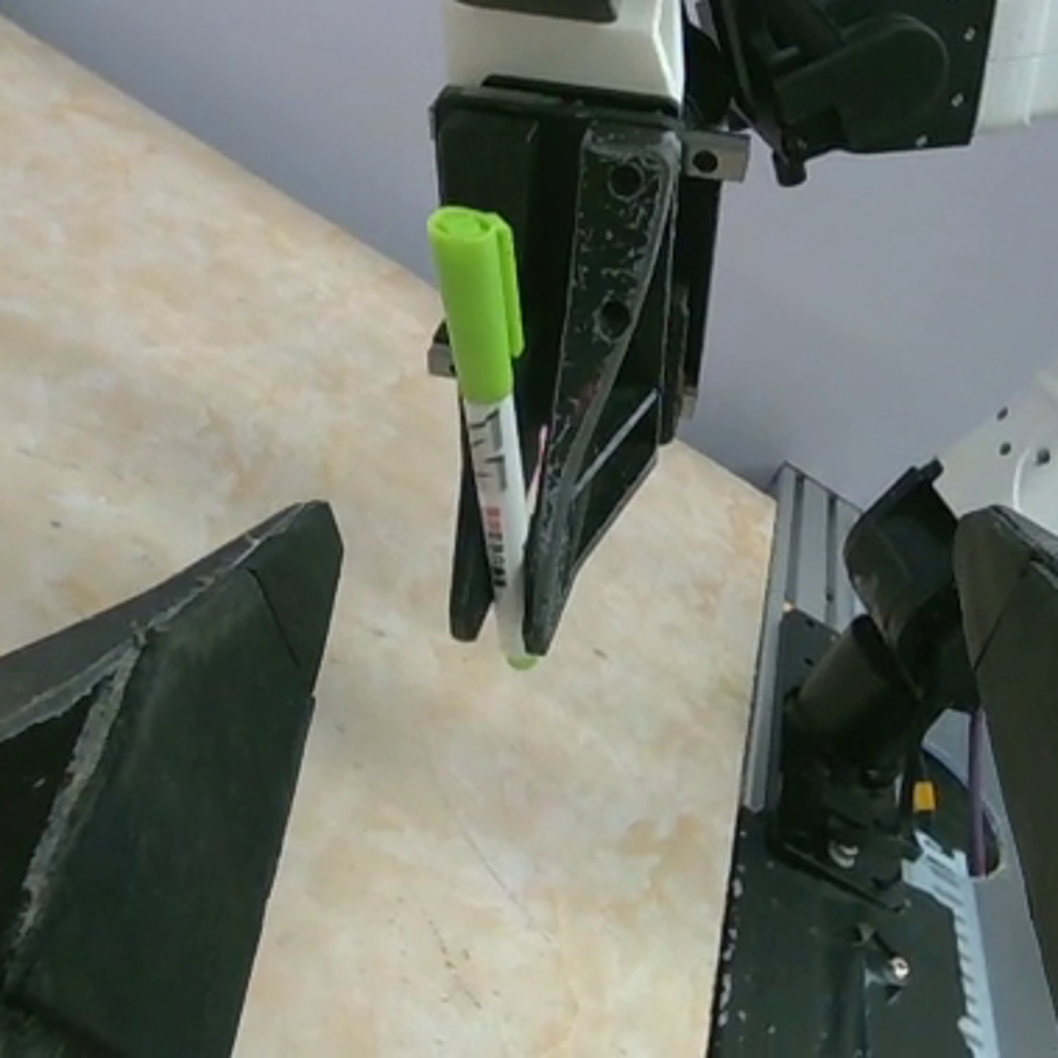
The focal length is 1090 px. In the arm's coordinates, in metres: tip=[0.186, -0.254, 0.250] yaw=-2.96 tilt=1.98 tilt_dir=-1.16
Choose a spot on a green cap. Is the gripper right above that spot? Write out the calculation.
Green cap: pixel (470, 241)
Spot straight below the gripper: below the image
Gap right in the image ≈ -0.040 m
Gap up in the image ≈ 0.054 m
Image right, in the arm's axes = (cos(yaw), sin(yaw)) = (cos(-2.96), sin(-2.96)) = (-0.984, -0.181)
Image up, in the arm's axes = (-sin(yaw), cos(yaw)) = (0.181, -0.984)
Move = gap right * image right + gap up * image up = -0.040 * (-0.984, -0.181) + 0.054 * (0.181, -0.984) = (0.049, -0.046) m
Target = tip + move = (0.186, -0.254) + (0.049, -0.046) = (0.235, -0.300) m
Distance to move = sqrt(0.049^2 + (-0.046)^2) = 0.067 m
Lined up (within 0.02 m)? 0.067 >= 0.02, so no
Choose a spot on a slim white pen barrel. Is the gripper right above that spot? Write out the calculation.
Slim white pen barrel: pixel (495, 445)
Spot straight below the gripper: below the image
Gap right in the image ≈ -0.018 m
Gap up in the image ≈ 0.071 m
Image right, in the arm's axes = (cos(yaw), sin(yaw)) = (cos(-2.96), sin(-2.96)) = (-0.984, -0.181)
Image up, in the arm's axes = (-sin(yaw), cos(yaw)) = (0.181, -0.984)
Move = gap right * image right + gap up * image up = -0.018 * (-0.984, -0.181) + 0.071 * (0.181, -0.984) = (0.031, -0.067) m
Target = tip + move = (0.186, -0.254) + (0.031, -0.067) = (0.217, -0.321) m
Distance to move = sqrt(0.031^2 + (-0.067)^2) = 0.074 m
Lined up (within 0.02 m)? 0.074 >= 0.02, so no
